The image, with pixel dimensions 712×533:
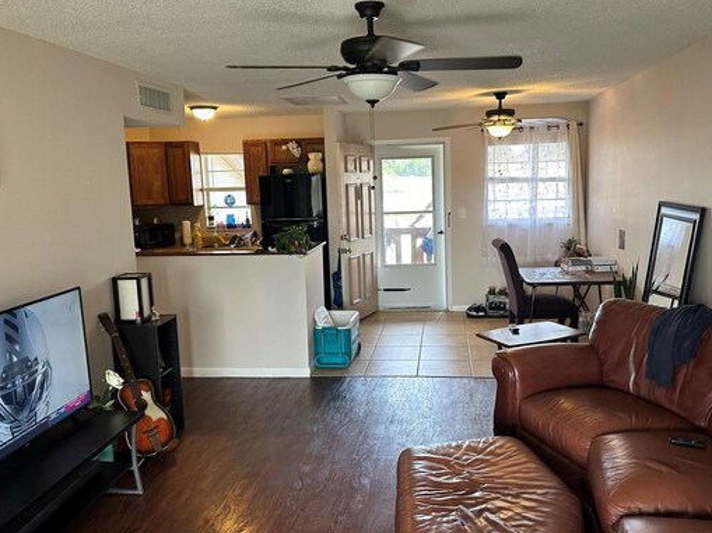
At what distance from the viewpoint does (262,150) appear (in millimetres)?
7188

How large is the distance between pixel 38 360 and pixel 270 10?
1.88 m

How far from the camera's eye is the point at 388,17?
289 cm

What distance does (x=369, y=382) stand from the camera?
487cm

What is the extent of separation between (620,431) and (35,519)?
8.59 feet

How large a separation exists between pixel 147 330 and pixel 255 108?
10.4ft

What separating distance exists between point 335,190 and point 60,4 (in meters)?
4.05

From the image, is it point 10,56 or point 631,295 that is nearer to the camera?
point 10,56

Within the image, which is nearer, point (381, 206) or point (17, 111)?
point (17, 111)

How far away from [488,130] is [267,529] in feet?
14.0

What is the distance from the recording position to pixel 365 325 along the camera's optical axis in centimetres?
674

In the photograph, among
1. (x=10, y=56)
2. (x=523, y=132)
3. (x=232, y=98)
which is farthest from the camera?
(x=523, y=132)

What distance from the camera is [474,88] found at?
5.38 meters

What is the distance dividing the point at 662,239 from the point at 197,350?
143 inches

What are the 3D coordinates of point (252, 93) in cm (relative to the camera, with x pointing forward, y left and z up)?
(511, 85, 143)

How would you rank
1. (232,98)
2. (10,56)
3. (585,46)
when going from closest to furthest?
1. (10,56)
2. (585,46)
3. (232,98)

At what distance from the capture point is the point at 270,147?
23.5 ft

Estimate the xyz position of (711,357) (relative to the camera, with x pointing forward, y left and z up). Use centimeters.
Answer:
(279, -161, -41)

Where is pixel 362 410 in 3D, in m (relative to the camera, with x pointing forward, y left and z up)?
(4.28, -0.05, -0.99)

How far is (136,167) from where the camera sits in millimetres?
7165

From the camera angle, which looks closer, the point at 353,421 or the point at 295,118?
the point at 353,421

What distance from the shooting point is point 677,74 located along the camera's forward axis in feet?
13.2

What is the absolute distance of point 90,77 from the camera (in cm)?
364
